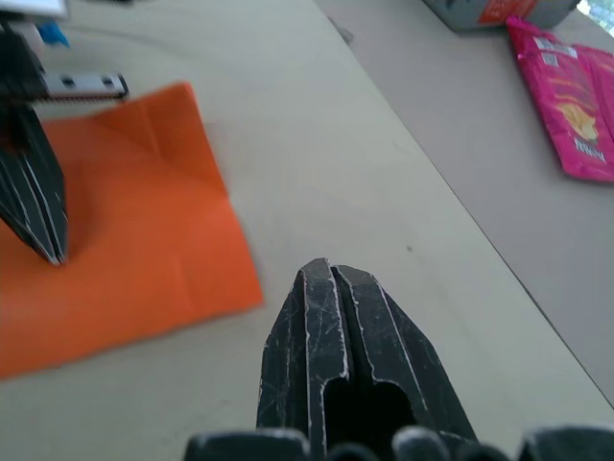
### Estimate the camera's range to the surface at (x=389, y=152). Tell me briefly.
Approximately 287 millimeters.

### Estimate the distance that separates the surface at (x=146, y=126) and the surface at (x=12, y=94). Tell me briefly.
Roughly 67 millimeters.

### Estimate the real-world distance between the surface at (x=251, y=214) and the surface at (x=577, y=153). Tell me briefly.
Just about 311 millimeters.

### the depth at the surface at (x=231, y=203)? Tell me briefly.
Approximately 220 millimeters.

